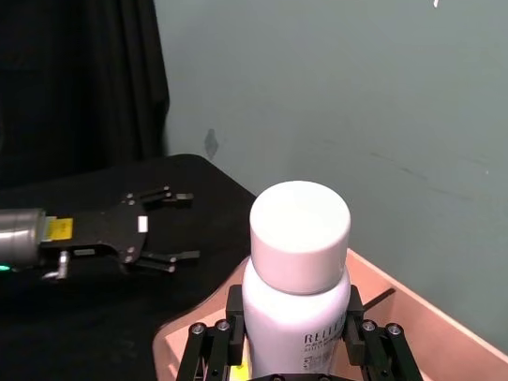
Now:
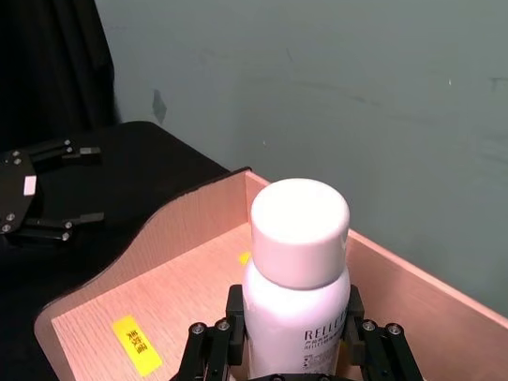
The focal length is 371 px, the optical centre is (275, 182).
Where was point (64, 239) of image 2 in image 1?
[170, 271]
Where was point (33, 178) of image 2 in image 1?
[144, 218]
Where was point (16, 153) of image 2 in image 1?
[130, 194]
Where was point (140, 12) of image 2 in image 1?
[205, 63]
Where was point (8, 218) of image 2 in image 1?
[129, 250]
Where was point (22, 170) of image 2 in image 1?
[135, 210]
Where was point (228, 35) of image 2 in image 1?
[290, 98]
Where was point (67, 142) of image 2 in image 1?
[166, 188]
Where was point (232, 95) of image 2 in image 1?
[288, 148]
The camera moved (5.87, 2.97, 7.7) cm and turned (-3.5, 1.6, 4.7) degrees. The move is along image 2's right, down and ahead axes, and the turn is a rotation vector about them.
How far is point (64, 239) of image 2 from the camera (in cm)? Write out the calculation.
In image 1: (170, 271)
Lens distortion: small
Without the rotation = (170, 271) rotated by (3.5, -1.6, -4.7) degrees = (167, 257)
Parallax in x = 167 - 64 = 103 px
Pixels from centre = 167 - 275 = -108 px
Depth = (focal length · move right - pixels from centre · move ahead) / parallax = (371 · 5.87 - (-108) · 7.7) / 103 = (2177.77 - (-831.6)) / 103 = 3009.37 / 103 = 29.2 cm
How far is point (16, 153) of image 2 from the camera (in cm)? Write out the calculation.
In image 1: (130, 194)
Lens distortion: small
Without the rotation = (130, 194) rotated by (3.5, -1.6, -4.7) degrees = (119, 184)
Parallax in x = 119 - 16 = 103 px
Pixels from centre = 119 - 275 = -156 px
Depth = (focal length · move right - pixels from centre · move ahead) / parallax = (371 · 5.87 - (-156) · 7.7) / 103 = (2177.77 - (-1201.2)) / 103 = 3378.97 / 103 = 32.8 cm
